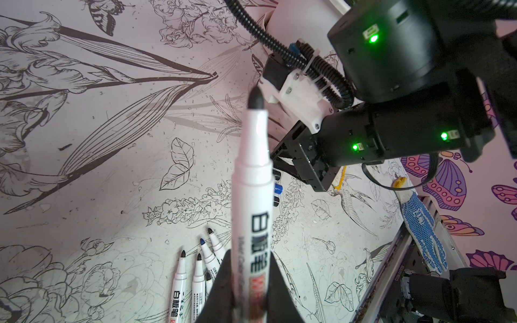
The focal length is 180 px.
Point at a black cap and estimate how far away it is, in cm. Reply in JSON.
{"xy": [255, 99], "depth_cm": 4.8}
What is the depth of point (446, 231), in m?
0.512
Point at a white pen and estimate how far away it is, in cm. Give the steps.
Pixel: (252, 294)
Endpoints: (231, 204), (272, 205)
Size in the image = √((272 − 231)² + (205 − 204)²) = 41 px
Real size ≈ 1.2 cm
Distance from the camera = focal length × real size / size in the image = 180 × 1.2 / 41 = 5.3 cm
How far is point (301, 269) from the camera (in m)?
0.269
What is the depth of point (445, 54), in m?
0.108
